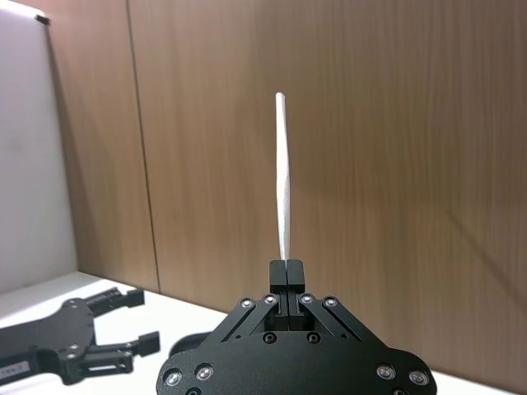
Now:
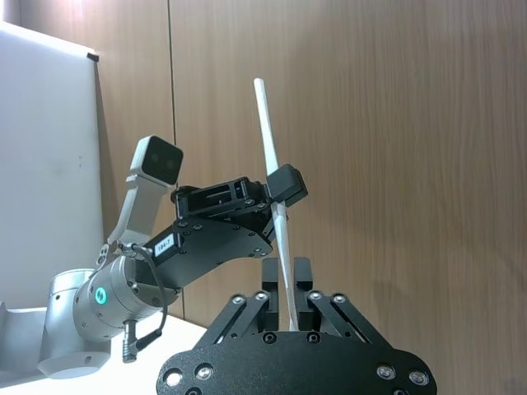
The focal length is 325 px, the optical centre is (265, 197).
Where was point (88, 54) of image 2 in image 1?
[37, 16]
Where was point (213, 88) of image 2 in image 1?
[176, 50]
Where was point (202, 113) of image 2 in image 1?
[165, 78]
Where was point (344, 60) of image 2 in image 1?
[312, 15]
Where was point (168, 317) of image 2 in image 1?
[145, 293]
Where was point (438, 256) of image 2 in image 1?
[407, 219]
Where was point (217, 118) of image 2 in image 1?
[182, 82]
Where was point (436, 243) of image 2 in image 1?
[406, 207]
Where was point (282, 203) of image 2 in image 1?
moved
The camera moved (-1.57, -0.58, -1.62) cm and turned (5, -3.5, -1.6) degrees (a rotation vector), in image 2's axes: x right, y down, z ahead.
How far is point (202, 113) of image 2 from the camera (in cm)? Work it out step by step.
In image 1: (165, 78)
Lens distortion: small
Corrected for the turn = (165, 78) rotated by (-5, 3.5, 1.6) degrees = (192, 109)
Parallax in x = 192 - 202 = -10 px
Pixels from centre = 192 - 265 = -73 px
Depth = (focal length × move right - pixels from centre × move ahead) / parallax = (325 × (-1.57) - (-73) × (-1.62)) / (-10) = (-510.25 - 118.26) / (-10) = -628.51 / (-10) = 62.9 cm
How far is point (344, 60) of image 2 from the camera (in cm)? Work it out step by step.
In image 1: (312, 15)
Lens distortion: small
Corrected for the turn = (312, 15) rotated by (-5, 3.5, 1.6) degrees = (335, 50)
Parallax in y = 50 - 60 = -10 px
Pixels from centre = 50 - 197 = -147 px
Depth = (focal length × move down - pixels from centre × move ahead) / parallax = (325 × (-0.58) - (-147) × (-1.62)) / (-10) = (-188.5 - 238.14) / (-10) = -426.64 / (-10) = 42.7 cm
